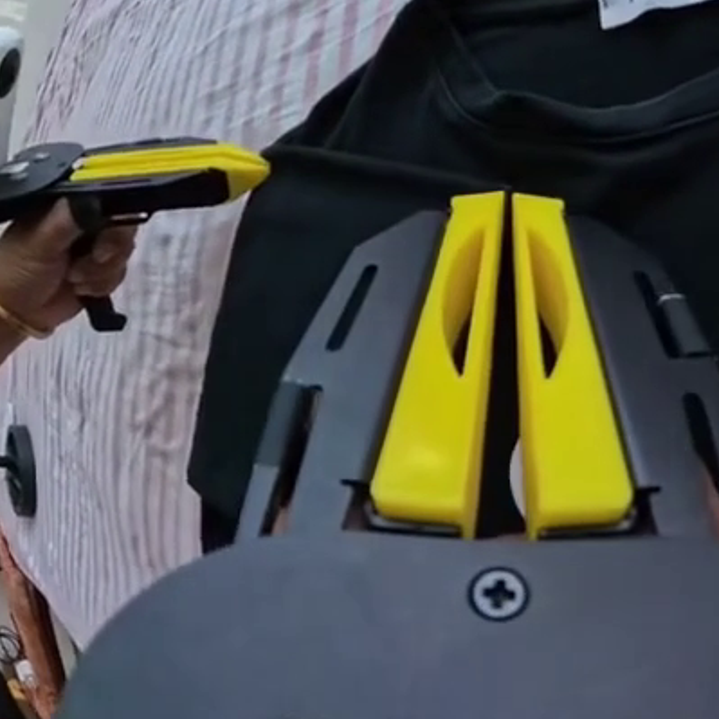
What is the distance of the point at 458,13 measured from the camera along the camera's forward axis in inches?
7.51

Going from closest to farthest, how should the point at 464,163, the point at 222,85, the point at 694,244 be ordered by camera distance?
the point at 694,244 < the point at 464,163 < the point at 222,85

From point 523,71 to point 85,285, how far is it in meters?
0.27

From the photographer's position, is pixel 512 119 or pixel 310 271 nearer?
pixel 512 119

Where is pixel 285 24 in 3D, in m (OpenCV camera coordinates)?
(-0.069, -0.242, 0.327)

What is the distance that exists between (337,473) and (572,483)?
0.03 metres

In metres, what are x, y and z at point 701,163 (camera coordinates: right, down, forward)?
(0.103, -0.055, 0.120)

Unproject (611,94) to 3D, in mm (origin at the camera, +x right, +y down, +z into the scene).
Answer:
(86, -90, 143)

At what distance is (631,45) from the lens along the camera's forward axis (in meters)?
0.14

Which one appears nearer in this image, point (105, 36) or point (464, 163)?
point (464, 163)

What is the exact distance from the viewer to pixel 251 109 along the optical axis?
13.80 inches

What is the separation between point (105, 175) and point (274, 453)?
22.4cm

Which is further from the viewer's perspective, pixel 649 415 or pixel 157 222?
pixel 157 222

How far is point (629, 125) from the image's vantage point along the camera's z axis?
0.13 m

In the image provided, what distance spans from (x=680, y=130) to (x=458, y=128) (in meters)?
0.09

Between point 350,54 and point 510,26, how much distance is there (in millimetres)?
128

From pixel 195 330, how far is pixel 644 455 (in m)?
0.36

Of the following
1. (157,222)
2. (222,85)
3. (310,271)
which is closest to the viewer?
(310,271)

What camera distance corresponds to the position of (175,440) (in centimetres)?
40.6

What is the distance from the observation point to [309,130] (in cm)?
27.9

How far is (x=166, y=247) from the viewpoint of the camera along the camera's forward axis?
0.43 meters

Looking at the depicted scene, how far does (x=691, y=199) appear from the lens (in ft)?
0.41

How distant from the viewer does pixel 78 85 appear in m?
0.86
